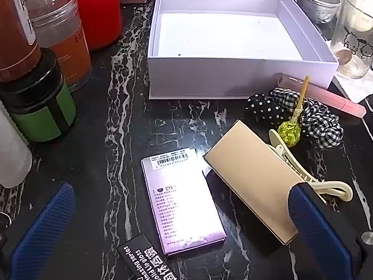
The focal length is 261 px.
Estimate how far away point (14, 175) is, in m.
0.21
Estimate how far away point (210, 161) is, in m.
0.20
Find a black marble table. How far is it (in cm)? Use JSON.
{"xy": [120, 125], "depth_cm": 27.0}
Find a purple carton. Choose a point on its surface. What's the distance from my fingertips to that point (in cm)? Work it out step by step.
Where the fingertips would meet: at (177, 174), depth: about 13.1 cm
Purple carton: at (182, 201), depth: about 19.8 cm
Forward = object depth - fingertip depth = 19.8 - 13.1 = 6.7 cm
Right of the fingertips: about 0.3 cm
Down from the fingertips: about 4.1 cm
Total distance = sqrt(forward^2 + right^2 + down^2) = sqrt(6.7^2 + 0.3^2 + 4.1^2) = 7.9 cm
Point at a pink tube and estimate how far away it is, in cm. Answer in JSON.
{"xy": [327, 96], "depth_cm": 26.3}
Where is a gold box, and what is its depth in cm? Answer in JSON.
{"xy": [254, 184], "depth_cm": 18.3}
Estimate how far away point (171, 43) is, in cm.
36.4
